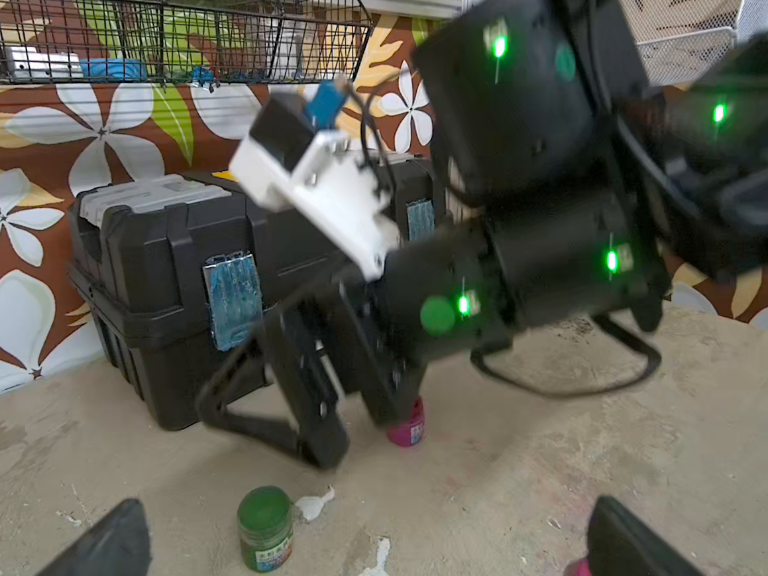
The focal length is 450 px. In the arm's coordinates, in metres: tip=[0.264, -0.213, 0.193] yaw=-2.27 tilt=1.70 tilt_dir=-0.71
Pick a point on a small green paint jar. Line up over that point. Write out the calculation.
Small green paint jar: pixel (266, 527)
Going straight down, the gripper lands: below the picture
Gap right in the picture ~ -0.068 m
Gap up in the picture ~ 0.135 m
Picture right, in the arm's axes = (cos(yaw), sin(yaw)) = (cos(-2.27), sin(-2.27)) = (-0.644, -0.765)
Picture up, in the arm's axes = (-sin(yaw), cos(yaw)) = (0.765, -0.644)
Move = gap right * picture right + gap up * picture up = -0.068 * (-0.644, -0.765) + 0.135 * (0.765, -0.644) = (0.147, -0.035) m
Target = tip + move = (0.264, -0.213) + (0.147, -0.035) = (0.411, -0.248) m
Distance to move = sqrt(0.147**2 + (-0.035)**2) = 0.151 m
Lined up before moving (within 0.02 m)? 0.151 >= 0.02, so no
